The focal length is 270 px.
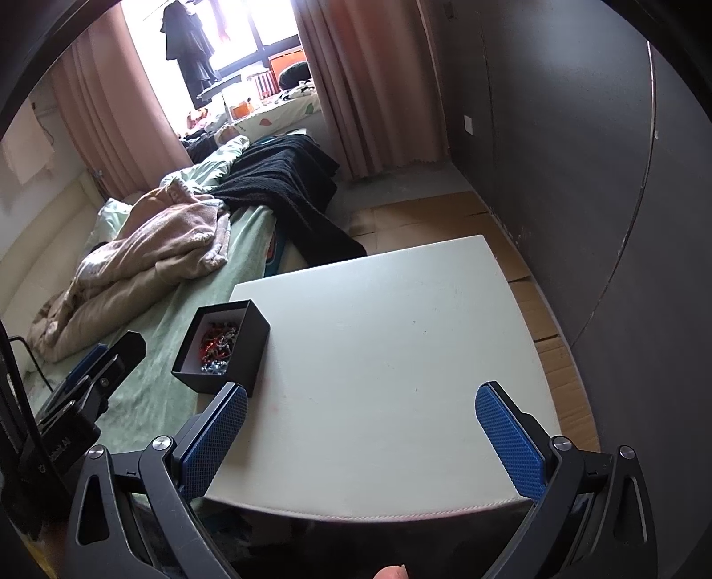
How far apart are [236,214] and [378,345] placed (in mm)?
616

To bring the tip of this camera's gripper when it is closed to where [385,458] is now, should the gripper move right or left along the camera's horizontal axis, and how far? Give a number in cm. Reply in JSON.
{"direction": "right", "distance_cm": 2.3}

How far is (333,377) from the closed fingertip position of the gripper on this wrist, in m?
0.19

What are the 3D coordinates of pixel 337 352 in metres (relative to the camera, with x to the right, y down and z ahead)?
(-0.027, 0.057, 0.329)

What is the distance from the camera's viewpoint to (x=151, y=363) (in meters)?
0.40

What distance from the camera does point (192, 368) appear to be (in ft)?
1.03

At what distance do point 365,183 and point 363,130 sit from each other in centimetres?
34.8

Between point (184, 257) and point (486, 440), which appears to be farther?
point (184, 257)

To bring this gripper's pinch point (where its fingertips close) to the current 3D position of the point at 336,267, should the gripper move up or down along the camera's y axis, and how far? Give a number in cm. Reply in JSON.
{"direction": "up", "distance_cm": 9.6}

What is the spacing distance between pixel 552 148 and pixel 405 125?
107.6cm

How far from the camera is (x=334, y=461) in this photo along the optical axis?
241 millimetres

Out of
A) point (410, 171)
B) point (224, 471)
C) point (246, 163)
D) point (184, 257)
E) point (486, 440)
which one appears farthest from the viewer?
point (410, 171)

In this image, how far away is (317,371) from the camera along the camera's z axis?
0.32m

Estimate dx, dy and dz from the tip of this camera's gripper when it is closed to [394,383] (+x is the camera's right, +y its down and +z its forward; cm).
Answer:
(3.5, 4.7, 15.6)

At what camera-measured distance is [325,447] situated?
0.25m

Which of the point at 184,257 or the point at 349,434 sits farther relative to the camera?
the point at 184,257

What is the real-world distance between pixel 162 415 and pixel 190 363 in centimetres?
12.4

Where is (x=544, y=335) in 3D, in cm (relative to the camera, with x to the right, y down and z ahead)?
(56.1, 9.0, 69.4)

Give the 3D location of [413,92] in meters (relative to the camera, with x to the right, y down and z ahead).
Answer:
(0.297, -1.181, 1.165)

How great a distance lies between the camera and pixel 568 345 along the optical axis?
0.64 metres

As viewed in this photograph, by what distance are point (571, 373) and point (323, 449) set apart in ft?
2.36

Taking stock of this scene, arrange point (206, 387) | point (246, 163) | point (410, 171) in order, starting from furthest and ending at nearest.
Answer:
point (410, 171) > point (246, 163) > point (206, 387)

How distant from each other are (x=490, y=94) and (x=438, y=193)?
0.66 metres

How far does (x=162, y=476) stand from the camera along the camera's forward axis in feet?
0.15

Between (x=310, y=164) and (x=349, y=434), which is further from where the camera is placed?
(x=310, y=164)

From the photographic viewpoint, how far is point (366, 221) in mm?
1312

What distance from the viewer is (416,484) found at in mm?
207
